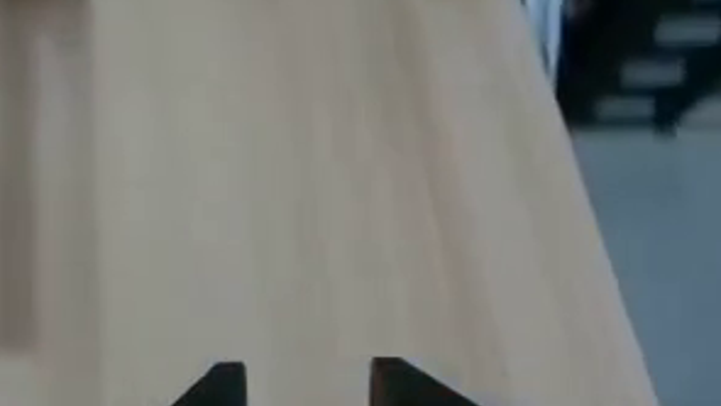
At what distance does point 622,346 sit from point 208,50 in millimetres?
201

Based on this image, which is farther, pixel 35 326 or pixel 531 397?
pixel 35 326

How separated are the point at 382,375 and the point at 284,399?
17.6 cm

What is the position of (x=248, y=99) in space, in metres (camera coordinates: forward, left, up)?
(0.330, 0.048, 0.043)

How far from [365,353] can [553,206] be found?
10.1cm

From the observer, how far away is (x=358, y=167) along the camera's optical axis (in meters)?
0.32

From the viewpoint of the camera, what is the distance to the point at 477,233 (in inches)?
12.44

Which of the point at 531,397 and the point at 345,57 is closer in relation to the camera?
the point at 531,397

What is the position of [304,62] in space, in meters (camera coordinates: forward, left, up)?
(0.345, 0.025, 0.060)

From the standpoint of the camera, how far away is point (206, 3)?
1.152ft

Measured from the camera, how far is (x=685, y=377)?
1212 millimetres

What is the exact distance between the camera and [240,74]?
0.34m

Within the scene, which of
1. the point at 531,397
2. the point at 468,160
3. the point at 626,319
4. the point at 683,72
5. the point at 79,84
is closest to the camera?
the point at 531,397

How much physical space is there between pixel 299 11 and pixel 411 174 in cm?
9.4

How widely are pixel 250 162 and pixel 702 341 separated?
1104mm

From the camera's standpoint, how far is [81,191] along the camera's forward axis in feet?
1.12

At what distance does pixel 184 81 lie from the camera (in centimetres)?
32.8

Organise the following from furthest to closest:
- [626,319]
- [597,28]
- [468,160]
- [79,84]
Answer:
[597,28] → [79,84] → [468,160] → [626,319]

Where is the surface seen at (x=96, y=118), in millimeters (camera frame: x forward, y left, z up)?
(313, 108, 35)

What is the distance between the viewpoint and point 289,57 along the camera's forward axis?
1.130 ft

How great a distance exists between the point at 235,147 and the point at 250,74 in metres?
0.04

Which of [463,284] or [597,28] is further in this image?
[597,28]

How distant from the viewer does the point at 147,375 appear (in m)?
0.26
